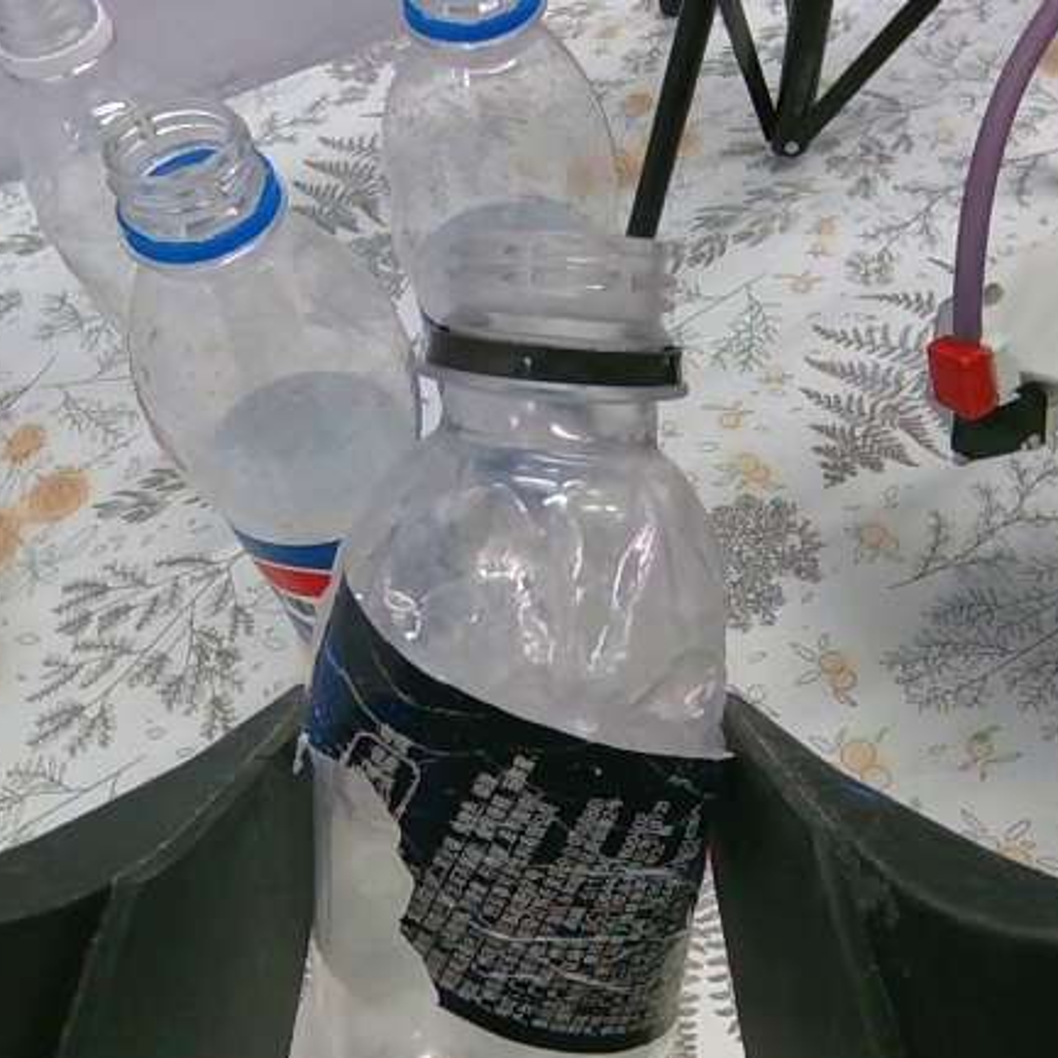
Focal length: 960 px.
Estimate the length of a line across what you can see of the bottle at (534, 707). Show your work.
Physical size ≈ 4.8 cm
Edge pixels: (310, 695), (720, 717)
Size in the image = sqrt((720 - 310)^2 + (717 - 695)^2) = 411 px
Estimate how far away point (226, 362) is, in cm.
19.3
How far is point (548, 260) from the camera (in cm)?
10.3
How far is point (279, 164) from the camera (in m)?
0.527
